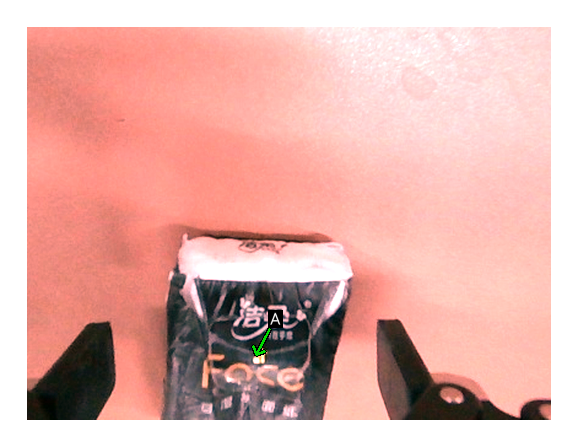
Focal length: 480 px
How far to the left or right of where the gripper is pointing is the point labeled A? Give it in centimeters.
Right 0.5 centimeters.
